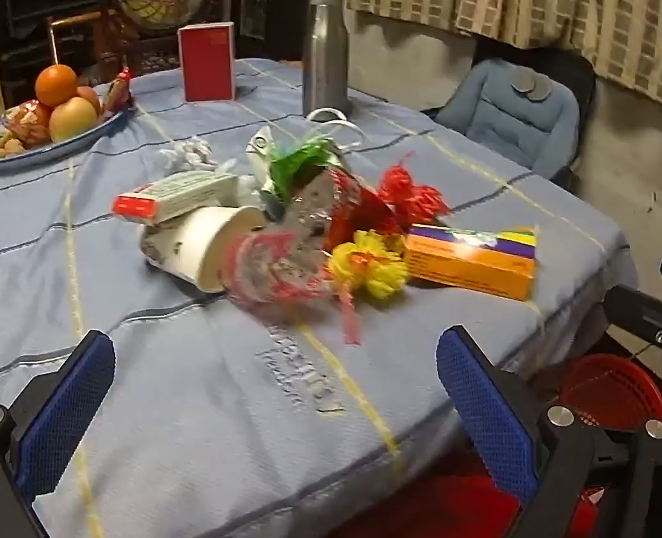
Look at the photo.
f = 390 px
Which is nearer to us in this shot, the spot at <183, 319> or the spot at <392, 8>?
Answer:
The spot at <183, 319>
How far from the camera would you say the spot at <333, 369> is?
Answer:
About 221 millimetres
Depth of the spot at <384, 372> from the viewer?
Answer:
About 219 millimetres
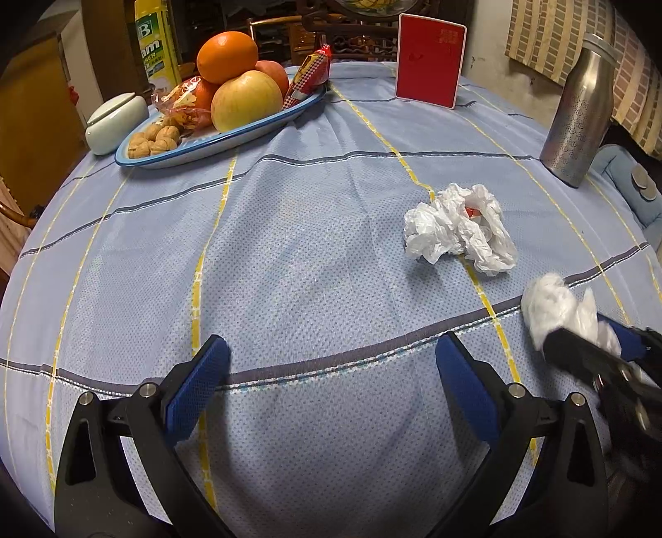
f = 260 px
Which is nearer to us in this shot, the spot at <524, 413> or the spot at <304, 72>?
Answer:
The spot at <524, 413>
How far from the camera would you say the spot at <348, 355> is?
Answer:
About 112 millimetres
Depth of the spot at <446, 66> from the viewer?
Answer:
About 252 millimetres
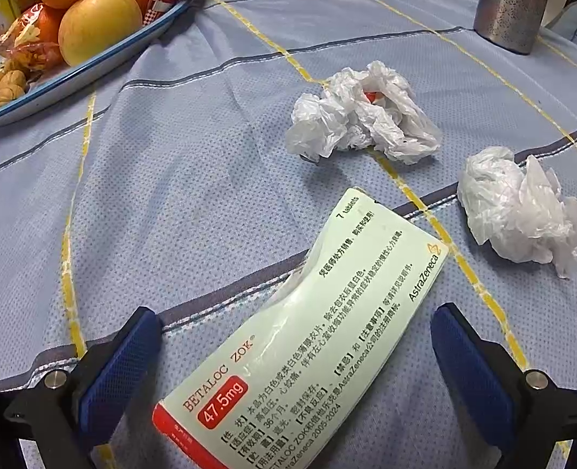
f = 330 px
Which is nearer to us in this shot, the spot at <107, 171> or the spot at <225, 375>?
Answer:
The spot at <225, 375>
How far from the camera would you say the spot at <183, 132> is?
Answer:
About 174 millimetres
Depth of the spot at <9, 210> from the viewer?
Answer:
About 152 millimetres
